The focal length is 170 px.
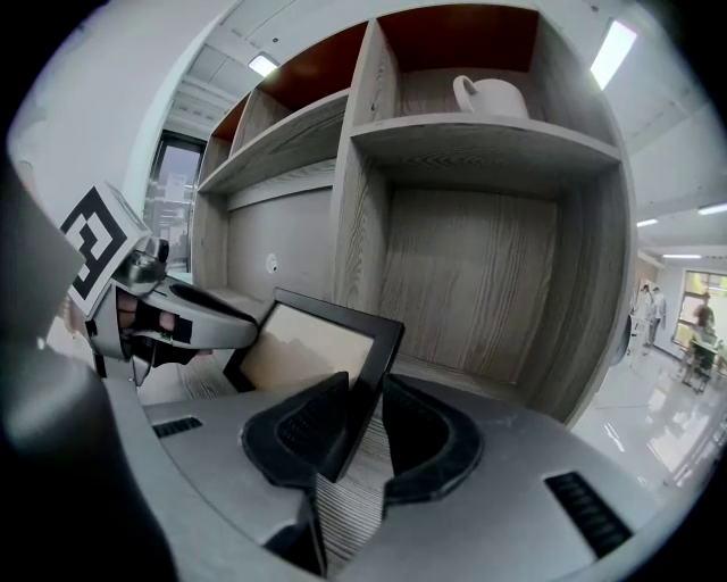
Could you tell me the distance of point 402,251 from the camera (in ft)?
0.841

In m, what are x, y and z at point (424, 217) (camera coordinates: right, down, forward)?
(0.086, -0.106, 0.235)

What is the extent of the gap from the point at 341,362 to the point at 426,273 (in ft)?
0.605

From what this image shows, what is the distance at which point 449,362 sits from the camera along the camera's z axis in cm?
24.1

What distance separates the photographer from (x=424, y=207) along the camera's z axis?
23.3cm

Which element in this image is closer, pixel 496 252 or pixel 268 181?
pixel 496 252

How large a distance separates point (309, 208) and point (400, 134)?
0.259m

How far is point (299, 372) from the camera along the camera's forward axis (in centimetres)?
11.9

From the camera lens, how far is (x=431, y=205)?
22.8 centimetres

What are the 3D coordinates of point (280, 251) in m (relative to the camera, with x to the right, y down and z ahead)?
(-0.210, -0.091, 0.385)

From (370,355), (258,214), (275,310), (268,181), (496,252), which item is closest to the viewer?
(370,355)

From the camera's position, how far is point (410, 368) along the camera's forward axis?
0.236 meters

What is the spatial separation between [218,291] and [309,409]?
0.638 metres

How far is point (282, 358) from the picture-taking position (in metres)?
0.126

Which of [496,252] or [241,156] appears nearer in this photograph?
[496,252]

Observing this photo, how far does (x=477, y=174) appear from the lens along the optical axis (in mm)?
155

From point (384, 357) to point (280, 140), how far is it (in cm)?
33.2
